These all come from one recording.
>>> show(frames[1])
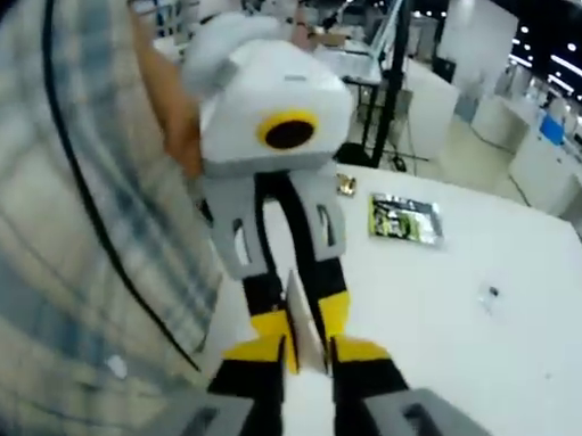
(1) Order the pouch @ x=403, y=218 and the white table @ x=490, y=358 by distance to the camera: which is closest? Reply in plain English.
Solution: The white table is the nearer one.
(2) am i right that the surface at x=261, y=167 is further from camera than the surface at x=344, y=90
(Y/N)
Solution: Y
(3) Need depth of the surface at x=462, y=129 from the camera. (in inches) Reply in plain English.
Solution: The camera is 102.2 inches from the surface at x=462, y=129.
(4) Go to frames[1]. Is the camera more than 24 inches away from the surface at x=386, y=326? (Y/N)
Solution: N
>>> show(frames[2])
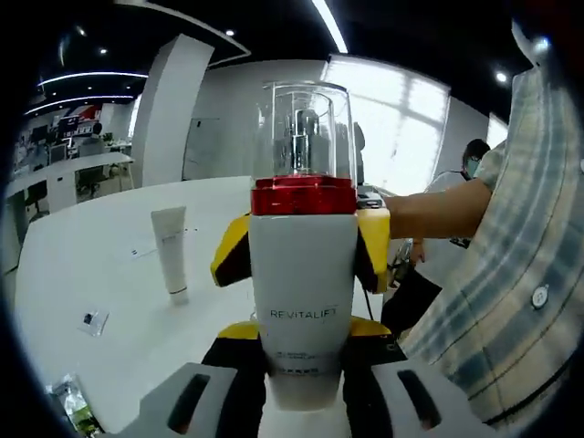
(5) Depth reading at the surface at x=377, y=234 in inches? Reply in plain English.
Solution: I'd say 2.7 inches.
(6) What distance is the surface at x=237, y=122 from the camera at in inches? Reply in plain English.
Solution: It's 100.8 inches away.
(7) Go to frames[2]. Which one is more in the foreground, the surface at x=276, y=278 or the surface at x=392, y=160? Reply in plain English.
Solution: Looks like the surface at x=276, y=278.
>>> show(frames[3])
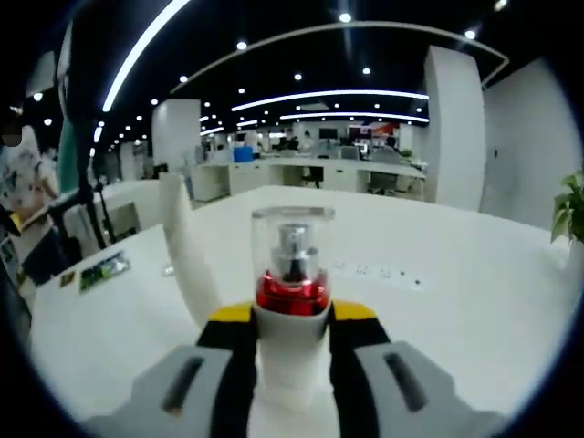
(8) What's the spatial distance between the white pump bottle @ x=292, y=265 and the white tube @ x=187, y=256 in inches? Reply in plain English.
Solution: Estimated: 3.3 inches.
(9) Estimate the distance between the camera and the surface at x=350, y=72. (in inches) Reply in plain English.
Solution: Close to 121.7 inches.
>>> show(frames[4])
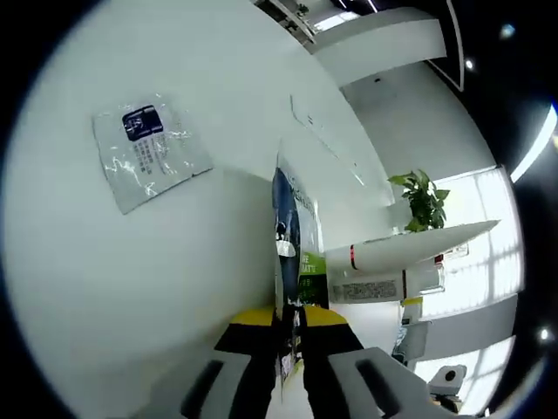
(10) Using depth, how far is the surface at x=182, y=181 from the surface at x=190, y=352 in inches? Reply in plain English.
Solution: Close to 3.9 inches.
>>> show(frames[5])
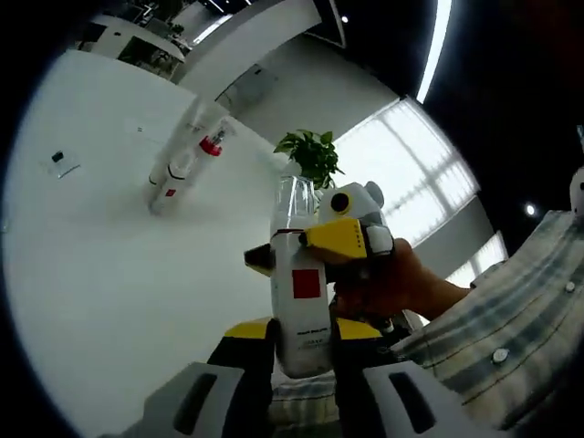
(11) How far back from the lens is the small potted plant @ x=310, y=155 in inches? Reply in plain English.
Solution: Roughly 37.5 inches.
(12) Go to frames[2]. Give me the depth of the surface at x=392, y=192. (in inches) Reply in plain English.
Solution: I'd estimate 84.4 inches.
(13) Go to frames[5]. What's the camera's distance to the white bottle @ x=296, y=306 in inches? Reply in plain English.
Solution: I'd estimate 3.8 inches.
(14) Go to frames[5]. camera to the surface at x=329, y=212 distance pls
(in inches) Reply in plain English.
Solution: 8.6 inches, roughly.
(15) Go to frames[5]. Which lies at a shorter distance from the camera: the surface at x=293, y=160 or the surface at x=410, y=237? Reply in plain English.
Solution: Looks like the surface at x=293, y=160.
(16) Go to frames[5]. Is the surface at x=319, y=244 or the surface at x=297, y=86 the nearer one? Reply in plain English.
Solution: The surface at x=319, y=244.
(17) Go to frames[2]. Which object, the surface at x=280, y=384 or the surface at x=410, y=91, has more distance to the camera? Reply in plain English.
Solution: I'd go with the surface at x=410, y=91.
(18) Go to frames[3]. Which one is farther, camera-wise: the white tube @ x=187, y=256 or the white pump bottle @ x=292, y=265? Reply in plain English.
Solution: I'd go with the white tube.
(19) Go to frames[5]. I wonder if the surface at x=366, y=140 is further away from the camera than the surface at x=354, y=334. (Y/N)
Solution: Y
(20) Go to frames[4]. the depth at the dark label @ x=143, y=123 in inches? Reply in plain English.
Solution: It's about 2.9 inches away.
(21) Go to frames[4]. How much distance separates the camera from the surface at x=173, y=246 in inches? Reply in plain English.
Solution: About 3.3 inches from the camera.
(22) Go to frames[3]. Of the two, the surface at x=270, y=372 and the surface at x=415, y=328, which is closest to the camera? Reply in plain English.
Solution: The surface at x=270, y=372 is closer.
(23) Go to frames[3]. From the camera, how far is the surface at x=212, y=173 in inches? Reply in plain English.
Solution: Looks like 135.7 inches.
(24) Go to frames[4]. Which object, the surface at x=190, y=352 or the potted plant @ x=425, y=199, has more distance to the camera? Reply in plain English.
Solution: I'd go with the potted plant @ x=425, y=199.
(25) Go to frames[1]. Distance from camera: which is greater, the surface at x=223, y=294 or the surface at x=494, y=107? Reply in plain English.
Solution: The surface at x=494, y=107.
